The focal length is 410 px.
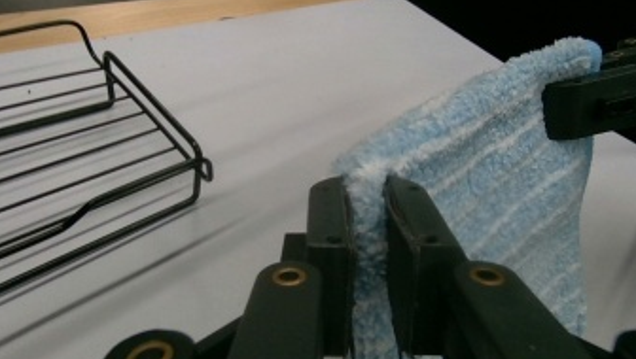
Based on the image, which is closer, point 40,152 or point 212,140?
point 40,152

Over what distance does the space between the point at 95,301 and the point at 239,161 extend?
0.126 meters

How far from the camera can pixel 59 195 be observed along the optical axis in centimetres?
23.5

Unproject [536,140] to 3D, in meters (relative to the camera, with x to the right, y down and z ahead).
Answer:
(0.087, -0.015, 0.163)

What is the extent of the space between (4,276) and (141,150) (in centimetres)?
10.7

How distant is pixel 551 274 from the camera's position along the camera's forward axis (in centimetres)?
18.6

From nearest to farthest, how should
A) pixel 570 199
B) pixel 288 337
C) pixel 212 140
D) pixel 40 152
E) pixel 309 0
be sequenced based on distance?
pixel 288 337 → pixel 570 199 → pixel 40 152 → pixel 212 140 → pixel 309 0

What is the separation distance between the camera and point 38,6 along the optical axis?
1.447 metres

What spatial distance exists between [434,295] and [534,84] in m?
0.117

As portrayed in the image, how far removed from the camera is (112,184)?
0.249 meters

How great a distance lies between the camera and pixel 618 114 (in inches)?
6.24

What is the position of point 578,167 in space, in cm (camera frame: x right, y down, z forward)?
(11.4, -0.5, 17.8)

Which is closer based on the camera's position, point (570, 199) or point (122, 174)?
point (570, 199)

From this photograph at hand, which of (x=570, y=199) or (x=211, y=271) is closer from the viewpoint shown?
(x=570, y=199)

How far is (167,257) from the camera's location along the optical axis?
0.224 meters

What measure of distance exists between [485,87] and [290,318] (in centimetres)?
12.3

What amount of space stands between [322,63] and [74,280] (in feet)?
0.955

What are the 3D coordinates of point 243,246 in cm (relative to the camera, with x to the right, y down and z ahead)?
(-4.4, 3.9, 24.0)

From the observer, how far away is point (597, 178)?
0.372 m

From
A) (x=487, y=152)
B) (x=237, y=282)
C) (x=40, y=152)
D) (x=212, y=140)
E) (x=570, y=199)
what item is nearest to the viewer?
(x=487, y=152)

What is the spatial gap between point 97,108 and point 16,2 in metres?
1.546

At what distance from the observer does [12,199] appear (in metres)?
0.226

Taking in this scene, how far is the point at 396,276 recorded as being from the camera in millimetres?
86
